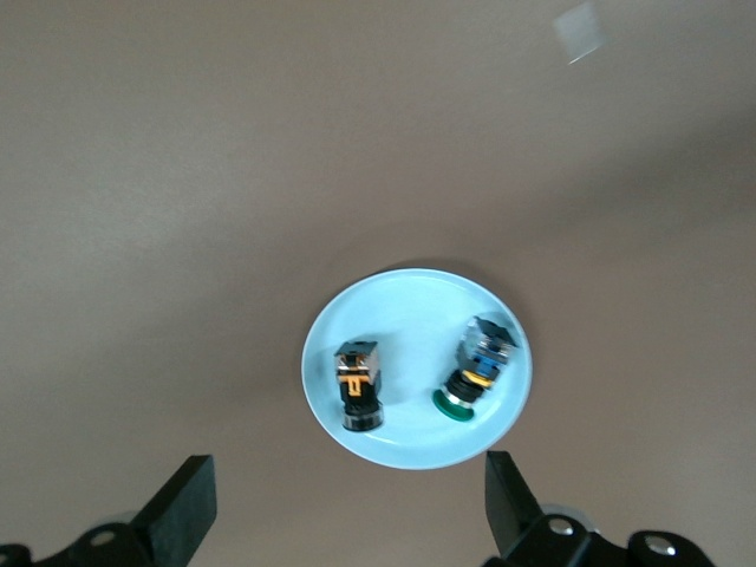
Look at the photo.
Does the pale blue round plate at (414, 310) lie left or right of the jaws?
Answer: Right.
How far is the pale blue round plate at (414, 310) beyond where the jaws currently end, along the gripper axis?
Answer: About 21.1 cm.
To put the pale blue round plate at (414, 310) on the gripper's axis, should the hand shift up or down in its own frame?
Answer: Up.
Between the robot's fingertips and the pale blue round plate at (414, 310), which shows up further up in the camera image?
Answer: The pale blue round plate at (414, 310).
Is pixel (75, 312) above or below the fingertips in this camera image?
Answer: Above.
